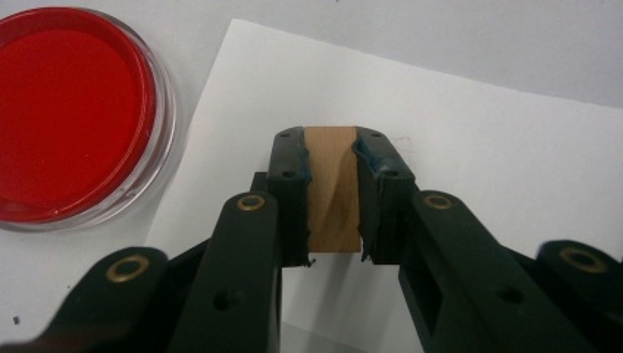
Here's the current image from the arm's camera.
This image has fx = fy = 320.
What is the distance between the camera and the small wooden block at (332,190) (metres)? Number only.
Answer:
0.097
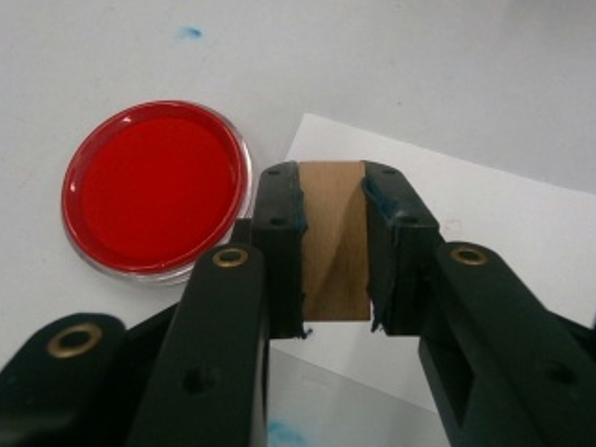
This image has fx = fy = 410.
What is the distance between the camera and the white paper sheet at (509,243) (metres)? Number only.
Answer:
0.157
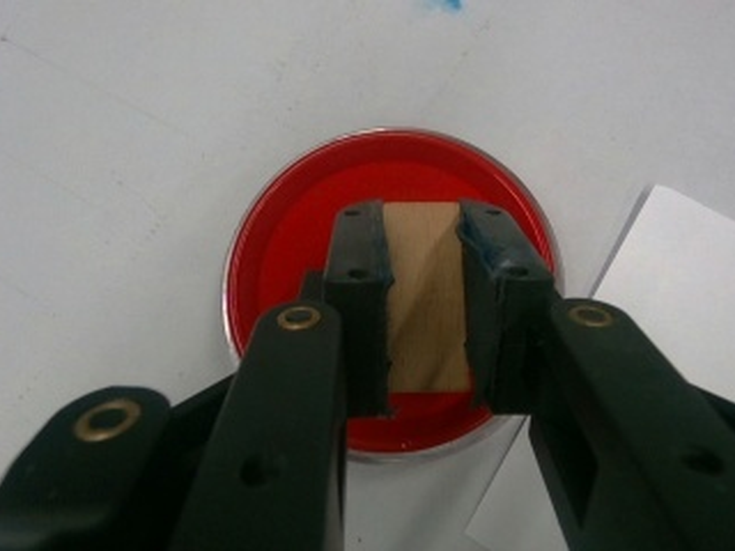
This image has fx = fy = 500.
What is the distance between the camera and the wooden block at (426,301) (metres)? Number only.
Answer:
0.090
